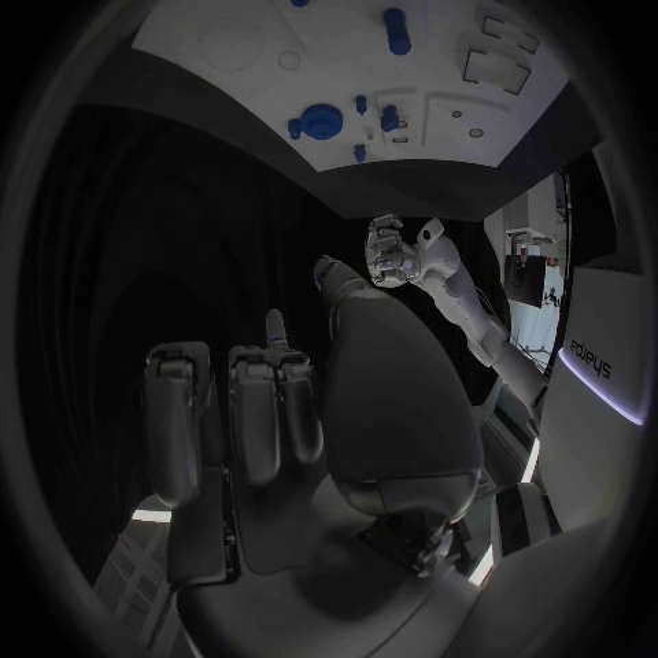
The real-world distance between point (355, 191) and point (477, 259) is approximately 120.5 cm.
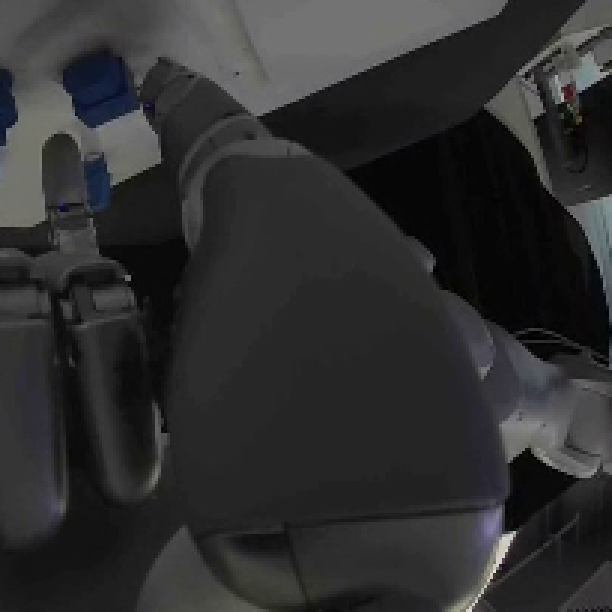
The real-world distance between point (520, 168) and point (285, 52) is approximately 145.1 cm.
